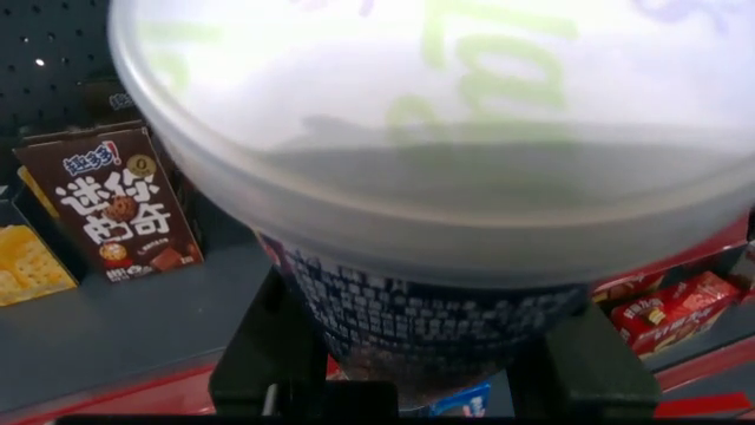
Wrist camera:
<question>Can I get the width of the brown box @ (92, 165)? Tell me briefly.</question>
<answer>Looks like 3.7in.</answer>
